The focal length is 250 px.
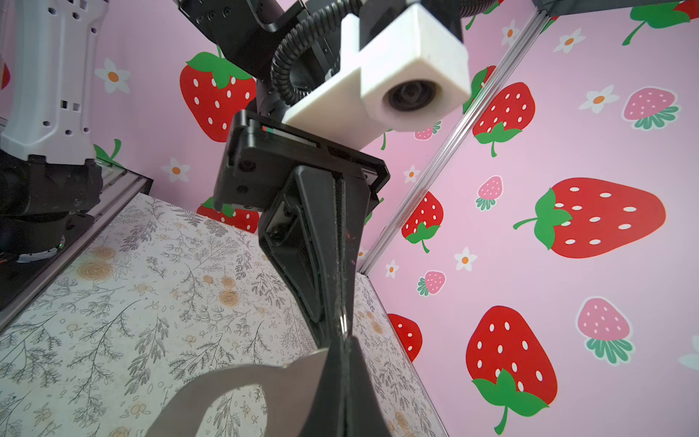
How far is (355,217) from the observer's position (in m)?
0.131

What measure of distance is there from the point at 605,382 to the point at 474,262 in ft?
0.976

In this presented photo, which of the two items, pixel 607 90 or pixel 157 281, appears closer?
pixel 157 281

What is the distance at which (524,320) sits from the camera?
52.0 centimetres

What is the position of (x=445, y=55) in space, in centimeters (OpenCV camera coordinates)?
(3.5, -5.2, 8.7)

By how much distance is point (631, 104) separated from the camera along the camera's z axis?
50.7 cm

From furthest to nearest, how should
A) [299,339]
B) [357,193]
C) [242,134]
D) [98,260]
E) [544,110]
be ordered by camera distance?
[544,110], [299,339], [98,260], [357,193], [242,134]

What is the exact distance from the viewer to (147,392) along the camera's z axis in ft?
0.978

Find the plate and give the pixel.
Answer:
(248, 376)

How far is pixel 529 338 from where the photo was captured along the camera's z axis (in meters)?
0.502

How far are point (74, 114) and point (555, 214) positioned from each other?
33.03 inches

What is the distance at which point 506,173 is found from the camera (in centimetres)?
66.9

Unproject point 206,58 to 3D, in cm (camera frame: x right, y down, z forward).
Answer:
(-32.2, -33.4, 56.4)

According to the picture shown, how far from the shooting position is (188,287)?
0.448 meters

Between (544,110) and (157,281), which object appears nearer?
(157,281)

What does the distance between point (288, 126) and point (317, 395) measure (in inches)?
4.46

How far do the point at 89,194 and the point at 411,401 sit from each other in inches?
26.80

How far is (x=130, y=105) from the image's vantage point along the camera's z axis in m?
0.560
